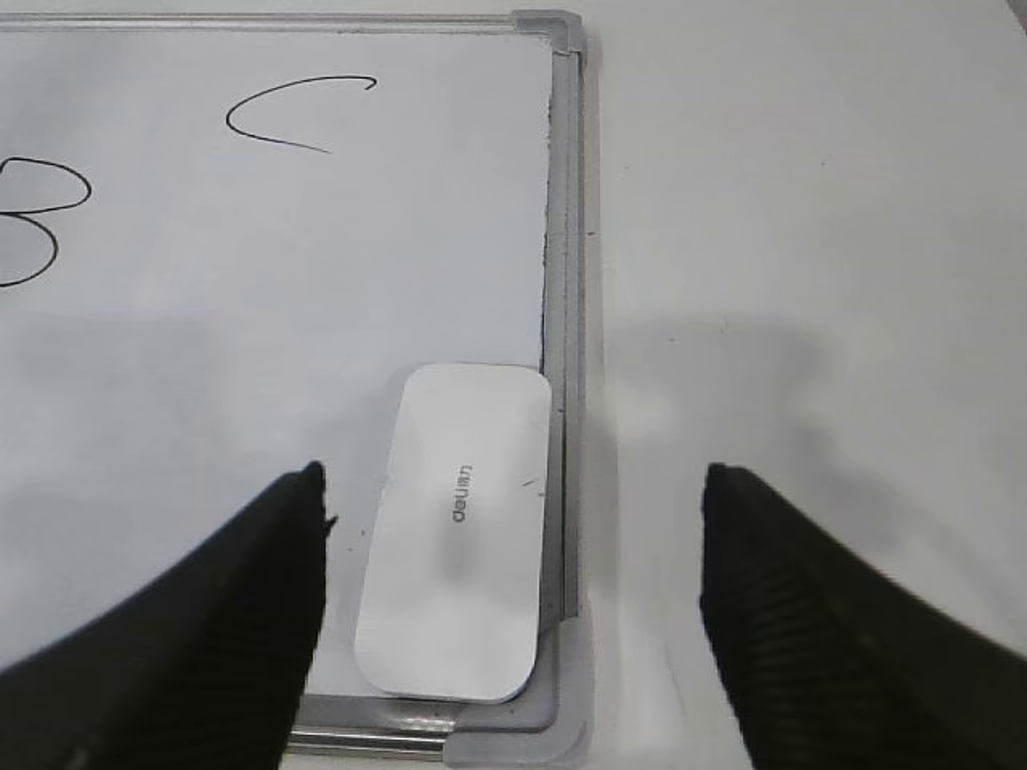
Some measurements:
Give the depth of the eraser relative to the camera. (Unit: mm) 287 mm
What's the overall length of the eraser in mm? 134 mm
check: width of the eraser < 25 mm? Answer yes or no. No
